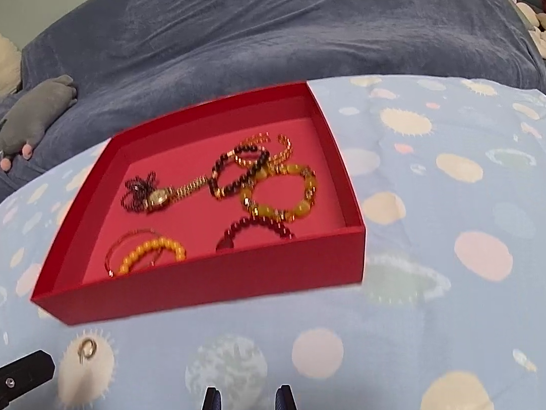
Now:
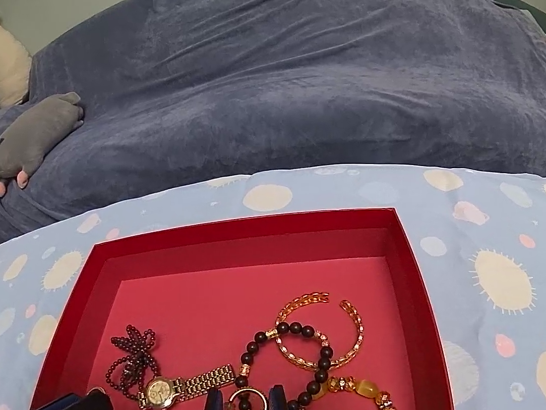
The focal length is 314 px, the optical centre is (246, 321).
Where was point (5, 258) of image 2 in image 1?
[27, 192]
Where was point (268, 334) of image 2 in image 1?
[229, 154]
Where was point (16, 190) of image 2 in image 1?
[22, 162]
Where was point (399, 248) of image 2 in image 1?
[310, 100]
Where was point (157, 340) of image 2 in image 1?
[156, 178]
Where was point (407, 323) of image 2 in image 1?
[320, 136]
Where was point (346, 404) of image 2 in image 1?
[281, 179]
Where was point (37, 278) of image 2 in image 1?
[60, 189]
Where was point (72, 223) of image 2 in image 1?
[86, 153]
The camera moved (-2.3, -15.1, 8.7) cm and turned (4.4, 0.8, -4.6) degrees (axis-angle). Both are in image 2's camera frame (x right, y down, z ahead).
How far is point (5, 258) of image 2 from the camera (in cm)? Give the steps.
In image 1: (27, 192)
Lens distortion: too large to triangulate
Estimated depth ≈ 40.6 cm
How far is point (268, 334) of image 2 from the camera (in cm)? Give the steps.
In image 1: (229, 154)
Lens distortion: too large to triangulate
Estimated depth ≈ 20.1 cm
